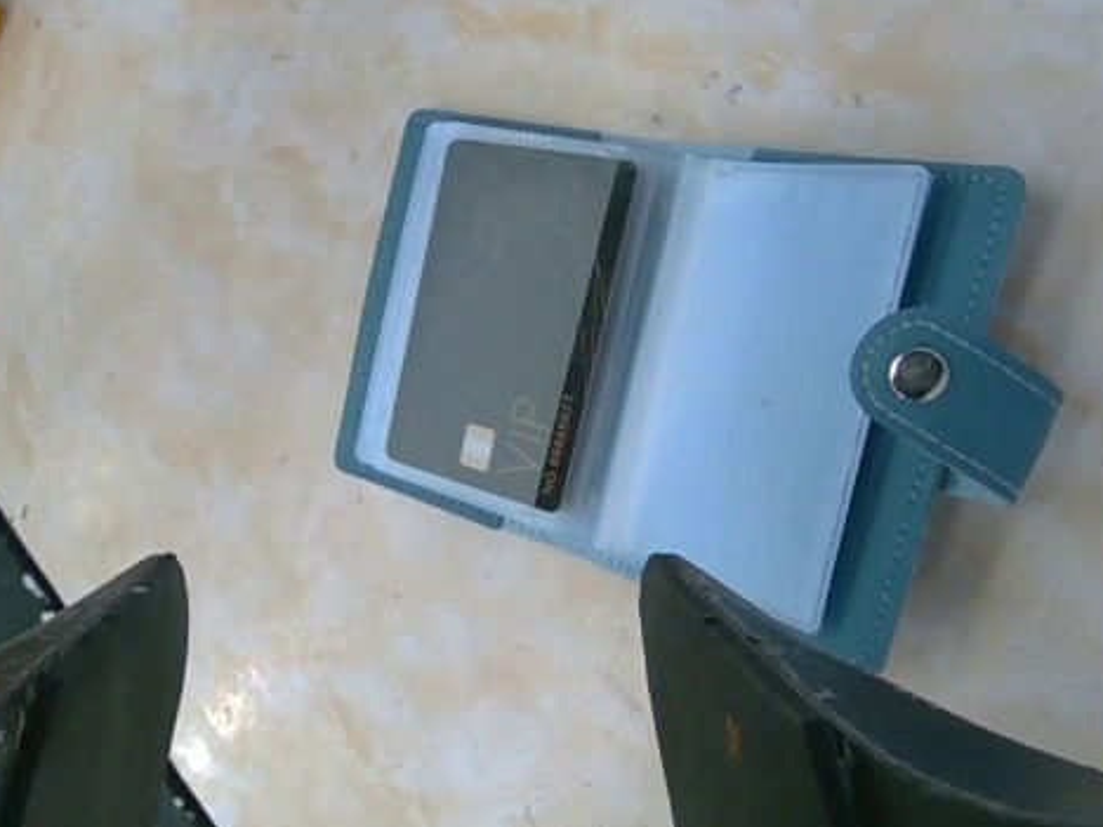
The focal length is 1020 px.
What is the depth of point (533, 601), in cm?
26.6
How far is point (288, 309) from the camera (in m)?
0.31
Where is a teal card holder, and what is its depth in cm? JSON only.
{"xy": [901, 418], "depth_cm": 17.7}
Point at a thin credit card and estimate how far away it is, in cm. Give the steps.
Position in the image: (533, 203)
Edges: (471, 487), (544, 148)
Apparent size = √((544 − 471)² + (487 − 148)²) = 347 px
Actual size ≈ 8.6 cm
Depth = focal length × actual size / apparent size = 1020 × 8.6 / 347 = 25.3 cm
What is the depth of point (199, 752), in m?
0.33
